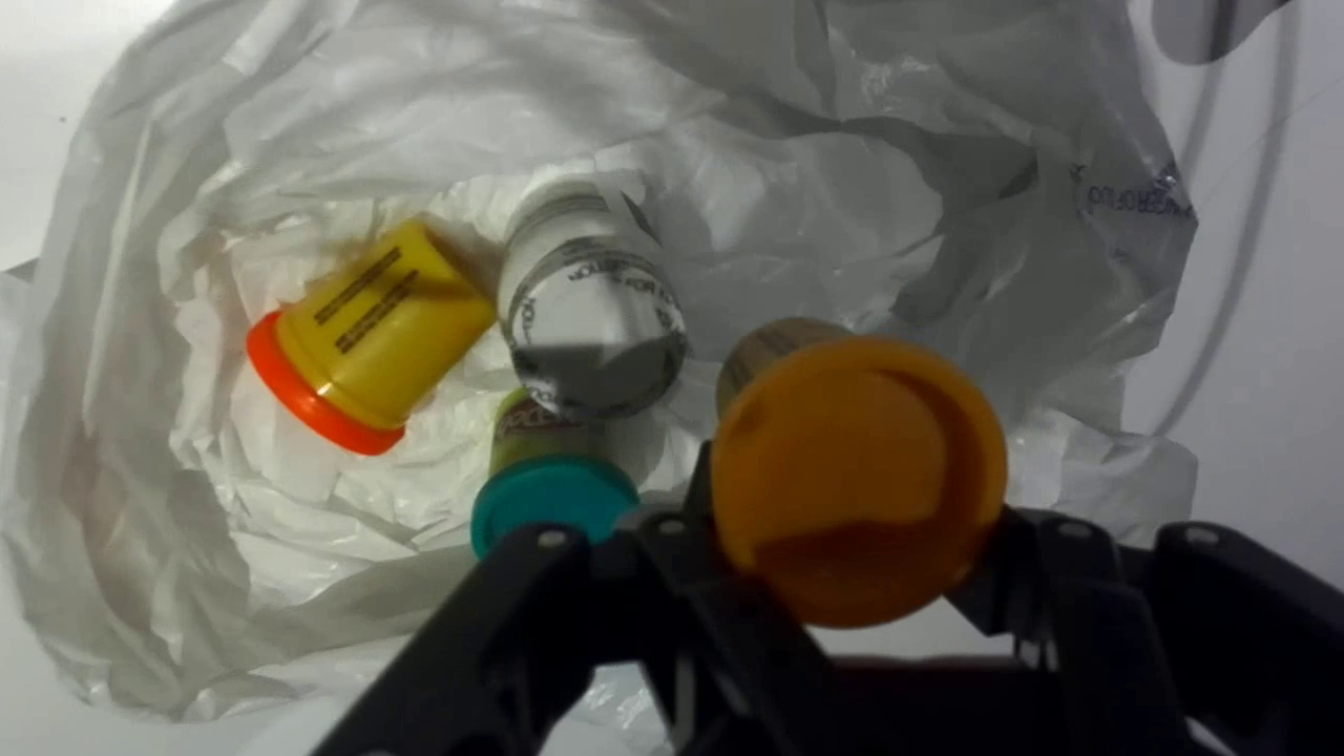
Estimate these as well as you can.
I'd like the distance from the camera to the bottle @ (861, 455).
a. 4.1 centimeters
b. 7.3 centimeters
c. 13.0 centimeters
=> c.
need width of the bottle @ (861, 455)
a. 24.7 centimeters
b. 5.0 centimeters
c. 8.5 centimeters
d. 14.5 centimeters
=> b.
